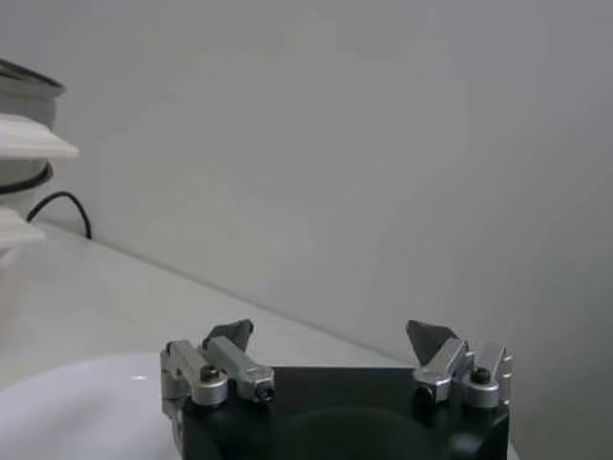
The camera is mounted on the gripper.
Q: At what distance from the camera does pixel 507,165 appear, in meters?
A: About 0.494 m.
Q: Please report the distance between the lens and pixel 418,191. I need it in meters.
A: About 0.519 m.
Q: I want to know how far pixel 251,36 is from pixel 528,326. I need it in meters.
A: About 0.520 m.
Q: I'm wondering how far pixel 418,191 is from pixel 376,30. I need it in meters.
A: About 0.205 m.
Q: Out of pixel 251,36 and pixel 40,368, which one is the farther away?
A: Pixel 251,36.
Q: Camera-to-pixel 376,30 range, in meters?
A: About 0.499 m.
Q: Along the viewing direction, how far away is pixel 528,326, in meters?
A: About 0.522 m.
Q: Pixel 40,368 and pixel 507,165: distance, in meters?
A: About 0.529 m.
